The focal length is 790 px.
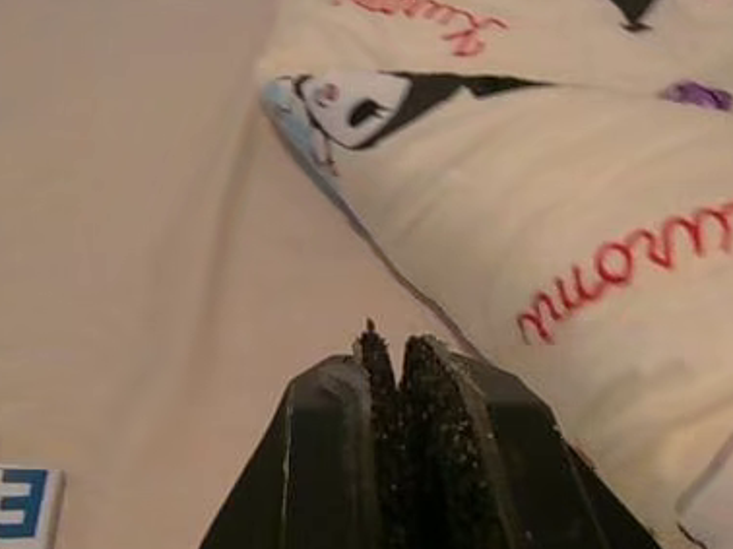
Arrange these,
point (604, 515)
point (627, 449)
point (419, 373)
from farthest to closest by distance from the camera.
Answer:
1. point (627, 449)
2. point (419, 373)
3. point (604, 515)

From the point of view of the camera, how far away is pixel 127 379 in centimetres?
47.5

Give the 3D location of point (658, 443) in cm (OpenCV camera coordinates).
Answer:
(11.9, 6.9, 32.7)

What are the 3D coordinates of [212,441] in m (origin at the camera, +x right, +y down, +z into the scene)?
(-0.088, 0.095, 0.441)

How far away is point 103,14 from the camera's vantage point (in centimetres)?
79.7

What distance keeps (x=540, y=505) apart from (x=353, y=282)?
446mm

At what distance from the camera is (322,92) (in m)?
0.503

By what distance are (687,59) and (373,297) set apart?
0.277 m

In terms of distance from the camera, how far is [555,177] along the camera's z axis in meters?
0.403

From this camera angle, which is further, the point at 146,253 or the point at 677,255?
the point at 146,253

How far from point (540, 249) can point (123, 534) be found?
26.2cm

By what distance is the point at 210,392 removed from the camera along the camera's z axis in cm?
46.4

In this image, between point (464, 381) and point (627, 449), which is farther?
point (627, 449)

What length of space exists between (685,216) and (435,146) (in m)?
0.140

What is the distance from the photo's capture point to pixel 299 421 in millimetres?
75

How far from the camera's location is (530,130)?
425 mm

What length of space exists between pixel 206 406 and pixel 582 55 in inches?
14.28

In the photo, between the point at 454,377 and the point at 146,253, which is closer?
the point at 454,377

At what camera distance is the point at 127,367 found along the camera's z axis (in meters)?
0.481

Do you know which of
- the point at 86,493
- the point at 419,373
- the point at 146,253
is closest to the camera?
the point at 419,373

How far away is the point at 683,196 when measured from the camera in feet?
1.235

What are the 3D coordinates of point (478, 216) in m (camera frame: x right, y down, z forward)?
(0.058, -0.030, 0.420)

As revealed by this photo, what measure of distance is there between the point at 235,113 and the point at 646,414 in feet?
1.406
